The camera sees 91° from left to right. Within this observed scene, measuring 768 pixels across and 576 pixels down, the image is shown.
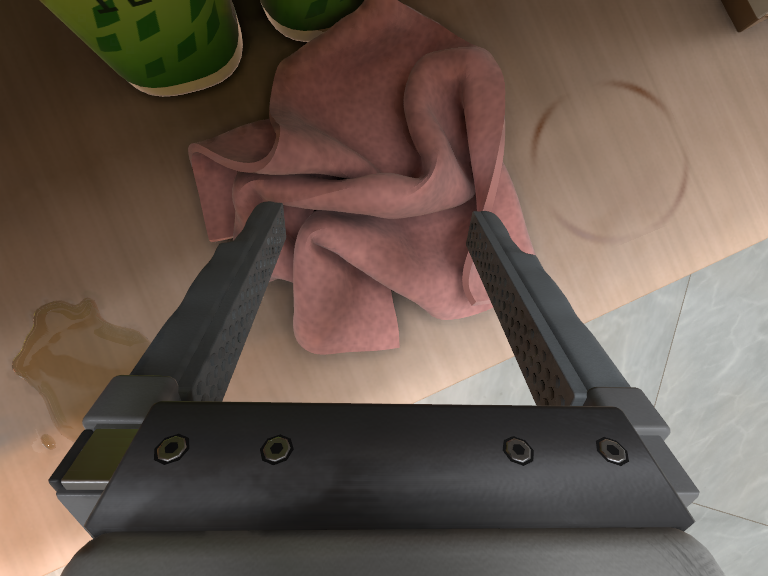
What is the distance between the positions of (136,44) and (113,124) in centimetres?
6.7

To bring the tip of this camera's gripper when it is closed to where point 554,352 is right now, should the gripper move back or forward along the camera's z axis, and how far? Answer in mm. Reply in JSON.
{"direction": "back", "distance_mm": 73}

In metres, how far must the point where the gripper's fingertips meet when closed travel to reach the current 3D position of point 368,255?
0.036

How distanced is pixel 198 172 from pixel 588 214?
0.243 m

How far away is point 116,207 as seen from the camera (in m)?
0.224

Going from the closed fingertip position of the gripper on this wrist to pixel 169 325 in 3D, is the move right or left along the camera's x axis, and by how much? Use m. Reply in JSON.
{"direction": "left", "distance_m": 0.050}

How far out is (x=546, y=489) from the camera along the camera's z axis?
0.053m

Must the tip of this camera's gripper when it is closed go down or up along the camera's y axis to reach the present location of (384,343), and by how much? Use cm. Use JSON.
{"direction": "down", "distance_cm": 6.2}

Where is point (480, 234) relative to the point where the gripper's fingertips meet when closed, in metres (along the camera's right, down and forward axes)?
(0.041, 0.007, -0.016)

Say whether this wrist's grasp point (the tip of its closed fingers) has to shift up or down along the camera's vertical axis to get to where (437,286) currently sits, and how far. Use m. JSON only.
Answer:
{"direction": "down", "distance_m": 0.027}

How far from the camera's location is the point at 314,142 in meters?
0.180

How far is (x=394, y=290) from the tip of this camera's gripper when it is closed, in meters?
0.055

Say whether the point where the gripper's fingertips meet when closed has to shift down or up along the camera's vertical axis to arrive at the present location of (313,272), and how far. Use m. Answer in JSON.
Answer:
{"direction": "down", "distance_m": 0.020}

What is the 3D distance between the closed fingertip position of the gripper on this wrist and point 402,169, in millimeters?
81

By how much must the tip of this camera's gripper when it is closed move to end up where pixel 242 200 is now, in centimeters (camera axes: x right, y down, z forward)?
(-7.0, -1.7, 2.6)

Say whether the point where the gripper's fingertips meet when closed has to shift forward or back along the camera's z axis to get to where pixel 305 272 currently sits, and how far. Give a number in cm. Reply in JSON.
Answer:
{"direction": "forward", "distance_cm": 2.8}

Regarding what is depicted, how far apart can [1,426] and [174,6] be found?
0.807 feet

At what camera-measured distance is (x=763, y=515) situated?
71.8 cm

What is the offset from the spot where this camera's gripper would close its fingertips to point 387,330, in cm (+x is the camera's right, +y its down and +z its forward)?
(0.5, 5.4, 5.9)

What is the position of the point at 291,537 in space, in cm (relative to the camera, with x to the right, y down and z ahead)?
(-1.1, 3.1, 4.6)
